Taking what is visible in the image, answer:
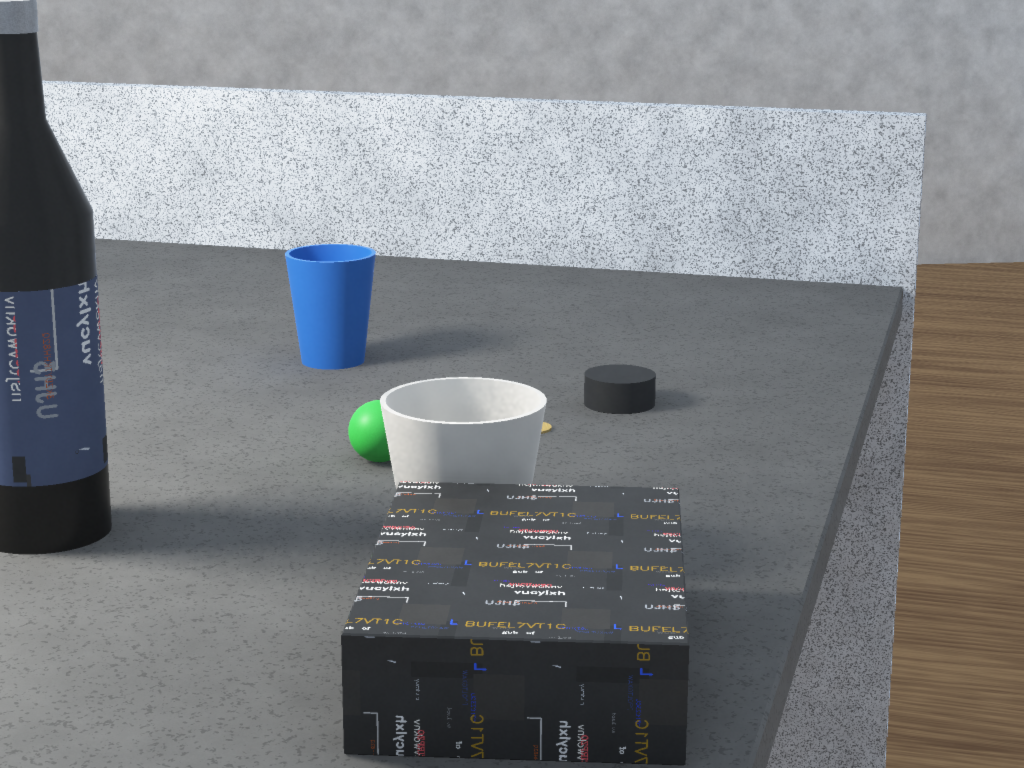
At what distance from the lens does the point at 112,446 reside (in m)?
1.226

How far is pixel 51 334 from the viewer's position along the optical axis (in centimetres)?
100.7

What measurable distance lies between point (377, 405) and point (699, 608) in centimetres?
30.2

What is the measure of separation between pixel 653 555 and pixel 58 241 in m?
0.367

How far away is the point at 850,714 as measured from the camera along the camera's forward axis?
1.813 m

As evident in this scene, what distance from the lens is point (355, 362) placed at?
141.9 centimetres

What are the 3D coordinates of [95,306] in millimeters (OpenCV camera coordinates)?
(-231, -43, 1033)

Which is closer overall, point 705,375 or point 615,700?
point 615,700

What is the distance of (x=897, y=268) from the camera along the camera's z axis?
1686 mm

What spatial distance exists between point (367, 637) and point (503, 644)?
0.190ft

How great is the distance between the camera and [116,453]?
121.2cm

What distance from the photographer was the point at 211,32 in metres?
4.431

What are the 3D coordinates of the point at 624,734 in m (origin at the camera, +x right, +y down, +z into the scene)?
(0.048, 0.150, 0.795)

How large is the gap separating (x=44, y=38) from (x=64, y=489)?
11.729 feet

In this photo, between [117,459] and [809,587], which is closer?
[809,587]

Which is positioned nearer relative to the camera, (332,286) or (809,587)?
(809,587)

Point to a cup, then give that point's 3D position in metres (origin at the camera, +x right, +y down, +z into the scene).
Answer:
(331,302), at (-0.135, -0.061, 1.391)

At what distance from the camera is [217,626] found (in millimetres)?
940
